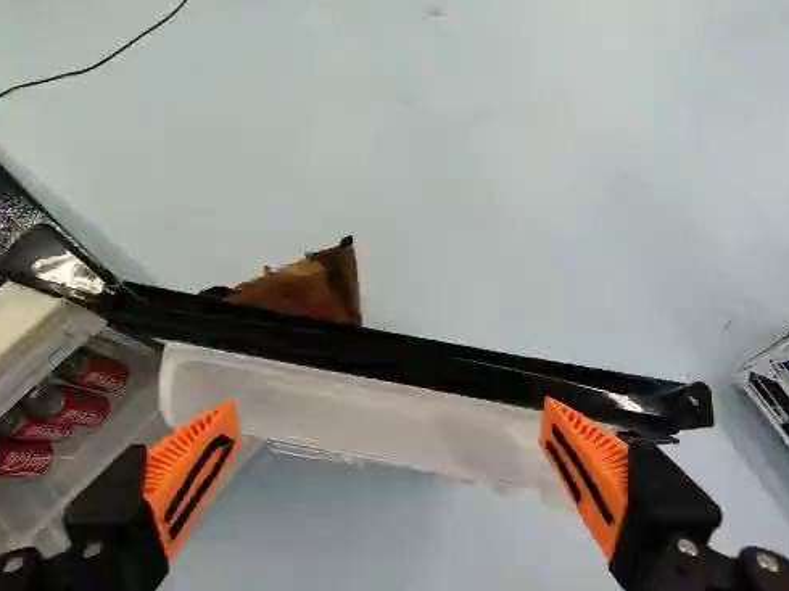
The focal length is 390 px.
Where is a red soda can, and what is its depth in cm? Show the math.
Position in the image: (53, 403)
Endpoints: (62, 424), (67, 384)
Apparent size = √((67 - 62)² + (424 - 384)²) = 40 px
Actual size ≈ 6.1 cm
Depth = focal length × actual size / apparent size = 390 × 6.1 / 40 = 59.5 cm
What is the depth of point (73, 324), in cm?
31.5
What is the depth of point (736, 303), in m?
1.219
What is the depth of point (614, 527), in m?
0.122
